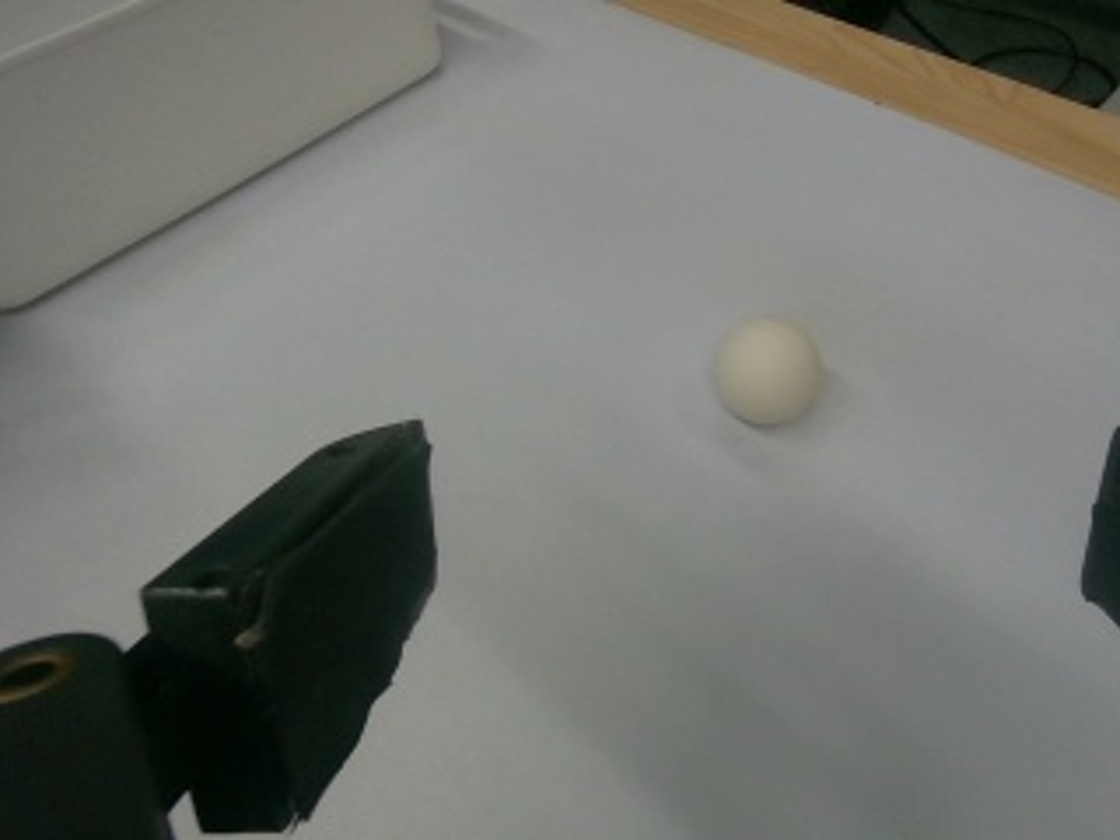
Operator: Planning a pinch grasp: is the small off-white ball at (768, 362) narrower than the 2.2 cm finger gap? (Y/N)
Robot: N
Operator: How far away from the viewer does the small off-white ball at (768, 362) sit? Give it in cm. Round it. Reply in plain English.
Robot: It's 26 cm away.
